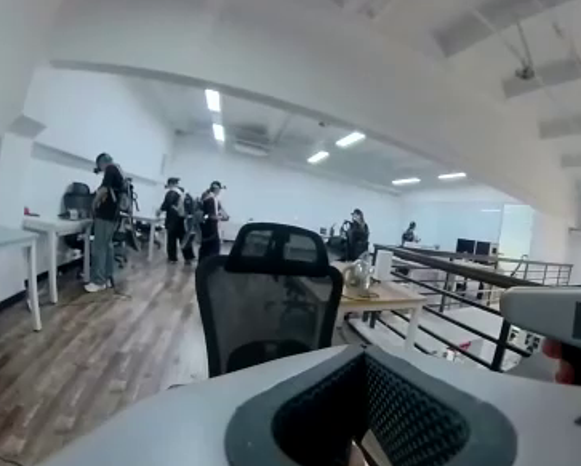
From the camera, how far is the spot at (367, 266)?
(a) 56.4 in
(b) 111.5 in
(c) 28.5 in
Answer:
(a) 56.4 in
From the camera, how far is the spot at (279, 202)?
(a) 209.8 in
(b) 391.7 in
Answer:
(a) 209.8 in
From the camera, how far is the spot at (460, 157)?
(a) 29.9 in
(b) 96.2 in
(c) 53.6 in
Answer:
(b) 96.2 in
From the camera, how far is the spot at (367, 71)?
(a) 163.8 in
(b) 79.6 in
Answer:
(b) 79.6 in
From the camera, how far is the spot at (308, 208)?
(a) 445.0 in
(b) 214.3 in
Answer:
(b) 214.3 in
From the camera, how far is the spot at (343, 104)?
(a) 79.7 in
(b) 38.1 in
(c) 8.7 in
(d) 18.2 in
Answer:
(a) 79.7 in
